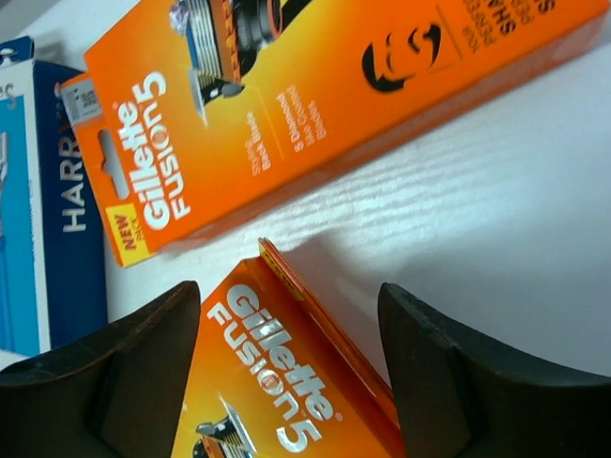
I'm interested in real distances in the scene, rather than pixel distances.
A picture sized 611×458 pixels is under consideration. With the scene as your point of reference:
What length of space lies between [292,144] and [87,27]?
15.8cm

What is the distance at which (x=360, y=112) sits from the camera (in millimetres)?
137

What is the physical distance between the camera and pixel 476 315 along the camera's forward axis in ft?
0.49

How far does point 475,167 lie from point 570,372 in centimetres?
9.0

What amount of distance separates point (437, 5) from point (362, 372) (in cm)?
11.9

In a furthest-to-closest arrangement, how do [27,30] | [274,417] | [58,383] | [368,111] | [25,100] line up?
1. [27,30]
2. [25,100]
3. [274,417]
4. [368,111]
5. [58,383]

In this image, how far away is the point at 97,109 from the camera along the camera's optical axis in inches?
7.77

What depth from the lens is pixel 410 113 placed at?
13.1 cm

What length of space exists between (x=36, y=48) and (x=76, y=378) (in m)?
0.25

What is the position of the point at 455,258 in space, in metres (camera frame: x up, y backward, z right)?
(-0.010, -0.151, 0.053)

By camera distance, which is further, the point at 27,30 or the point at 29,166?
the point at 27,30

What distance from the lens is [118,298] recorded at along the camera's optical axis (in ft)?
0.73

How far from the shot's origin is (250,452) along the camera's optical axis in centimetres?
16.2

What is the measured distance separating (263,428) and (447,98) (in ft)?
0.43

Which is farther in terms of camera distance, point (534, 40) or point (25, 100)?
point (25, 100)

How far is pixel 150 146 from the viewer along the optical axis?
0.18 meters

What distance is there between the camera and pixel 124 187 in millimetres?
193

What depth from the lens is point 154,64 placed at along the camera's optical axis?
17.4 cm

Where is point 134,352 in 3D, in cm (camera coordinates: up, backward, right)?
(-2.6, -8.8, -3.6)

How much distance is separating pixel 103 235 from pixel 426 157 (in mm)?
173

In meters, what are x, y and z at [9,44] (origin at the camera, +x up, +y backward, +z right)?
(0.103, -0.226, -0.165)

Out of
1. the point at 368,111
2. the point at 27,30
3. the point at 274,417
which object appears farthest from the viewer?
the point at 27,30

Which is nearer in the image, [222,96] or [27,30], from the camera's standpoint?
[222,96]
